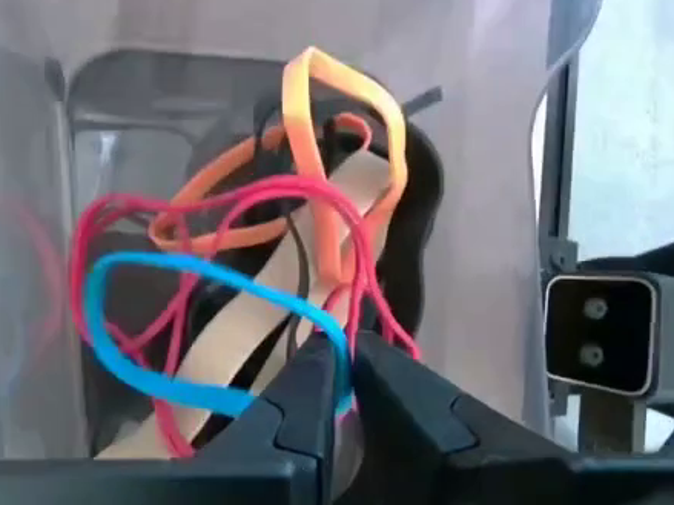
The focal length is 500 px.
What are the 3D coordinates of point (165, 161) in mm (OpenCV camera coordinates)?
(-55, -29, 156)

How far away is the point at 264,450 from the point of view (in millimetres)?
58

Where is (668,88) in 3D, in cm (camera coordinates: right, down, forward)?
(101.0, -50.3, 161.1)

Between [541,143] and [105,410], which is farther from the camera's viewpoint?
[541,143]

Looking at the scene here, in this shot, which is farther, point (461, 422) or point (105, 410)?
point (105, 410)

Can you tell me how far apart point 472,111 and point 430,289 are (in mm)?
77

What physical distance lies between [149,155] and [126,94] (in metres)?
0.020

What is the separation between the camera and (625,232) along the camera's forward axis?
4.932 ft

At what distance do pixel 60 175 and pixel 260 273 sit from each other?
0.068m

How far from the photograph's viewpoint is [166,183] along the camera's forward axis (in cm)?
15.6

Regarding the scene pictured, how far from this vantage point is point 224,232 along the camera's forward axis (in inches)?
5.56

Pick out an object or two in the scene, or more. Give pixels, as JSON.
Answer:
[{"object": "rubber bands", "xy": [258, 270]}]

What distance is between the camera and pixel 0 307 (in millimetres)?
134

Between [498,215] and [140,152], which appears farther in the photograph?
[498,215]

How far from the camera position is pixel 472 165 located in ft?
0.696

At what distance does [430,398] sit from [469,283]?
0.466 ft

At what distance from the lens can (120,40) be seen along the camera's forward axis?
0.151 meters

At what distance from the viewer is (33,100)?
13.9cm
